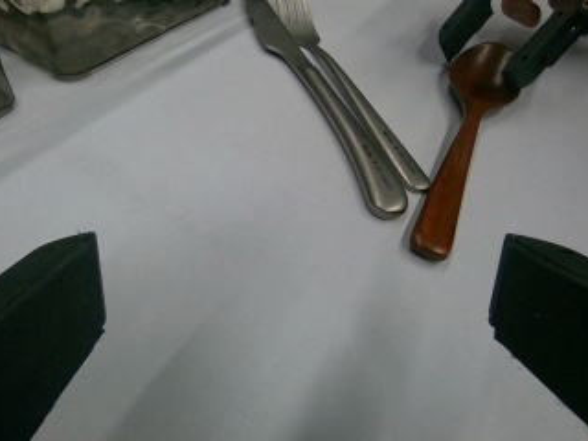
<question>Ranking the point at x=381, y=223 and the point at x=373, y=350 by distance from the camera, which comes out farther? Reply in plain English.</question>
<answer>The point at x=381, y=223 sits farther back.</answer>
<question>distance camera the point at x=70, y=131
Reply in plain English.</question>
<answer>Estimated at 17.3 cm.</answer>
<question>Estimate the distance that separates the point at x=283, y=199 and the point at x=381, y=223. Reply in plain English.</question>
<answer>roughly 4.3 cm</answer>
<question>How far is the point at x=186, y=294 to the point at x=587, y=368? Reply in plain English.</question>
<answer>Straight line: 10.7 cm.</answer>
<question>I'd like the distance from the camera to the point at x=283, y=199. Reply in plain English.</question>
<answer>Close to 17.1 cm.</answer>
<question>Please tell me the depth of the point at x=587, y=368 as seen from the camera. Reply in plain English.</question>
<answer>Around 6.8 cm.</answer>
